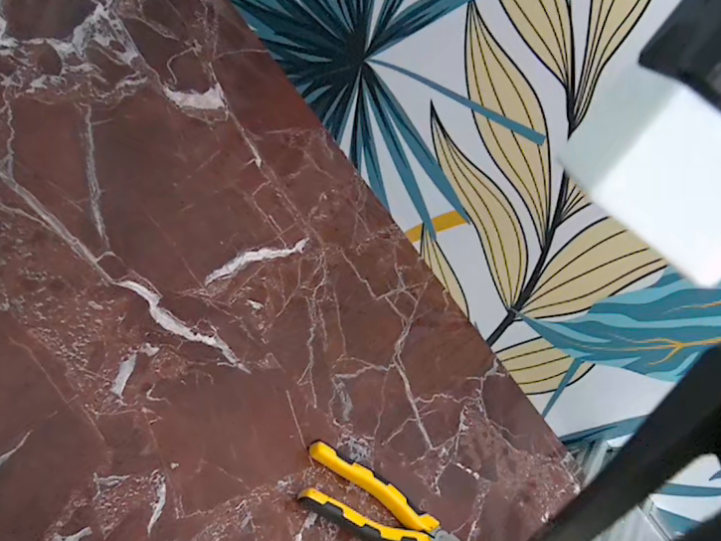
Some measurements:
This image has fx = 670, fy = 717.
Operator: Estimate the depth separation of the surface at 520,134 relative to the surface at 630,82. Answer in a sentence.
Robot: The depth of the surface at 520,134 minus the depth of the surface at 630,82 comes out to 56.3 centimetres.
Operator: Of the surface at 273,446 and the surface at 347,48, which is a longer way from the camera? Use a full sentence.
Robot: Of the two, the surface at 273,446 and the surface at 347,48, the farther is the surface at 347,48.
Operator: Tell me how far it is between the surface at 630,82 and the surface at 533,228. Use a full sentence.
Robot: Measured point to point, the surface at 630,82 and the surface at 533,228 are 60.4 centimetres apart.
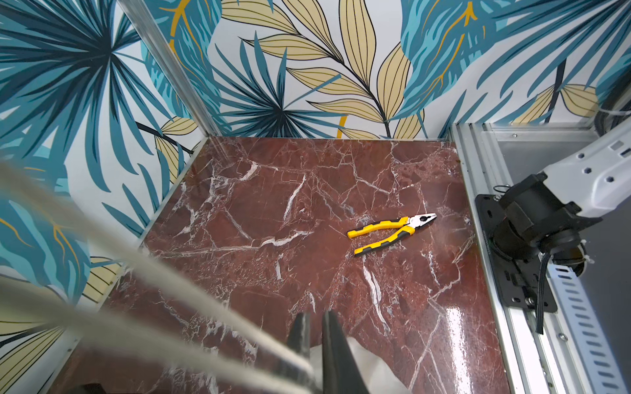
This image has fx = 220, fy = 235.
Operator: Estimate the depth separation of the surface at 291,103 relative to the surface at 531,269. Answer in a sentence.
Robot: The depth of the surface at 291,103 minus the depth of the surface at 531,269 comes out to 26.5 centimetres.
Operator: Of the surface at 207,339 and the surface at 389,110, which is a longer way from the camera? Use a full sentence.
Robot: Of the two, the surface at 207,339 and the surface at 389,110, the farther is the surface at 389,110.
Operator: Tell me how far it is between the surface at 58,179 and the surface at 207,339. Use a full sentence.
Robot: Measured point to point, the surface at 58,179 and the surface at 207,339 are 38.1 centimetres apart.
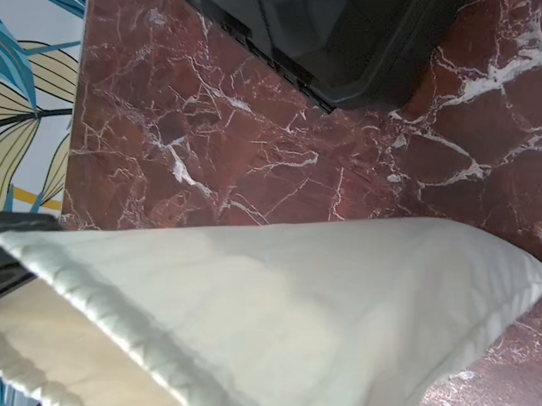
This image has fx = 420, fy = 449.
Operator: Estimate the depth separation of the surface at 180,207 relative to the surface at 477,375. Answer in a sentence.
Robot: The depth of the surface at 180,207 minus the depth of the surface at 477,375 comes out to 21.0 centimetres.
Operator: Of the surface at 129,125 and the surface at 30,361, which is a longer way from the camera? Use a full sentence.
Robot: Of the two, the surface at 129,125 and the surface at 30,361, the farther is the surface at 129,125.
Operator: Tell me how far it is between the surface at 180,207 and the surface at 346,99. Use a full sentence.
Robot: Measured point to point, the surface at 180,207 and the surface at 346,99 are 31.0 centimetres apart.
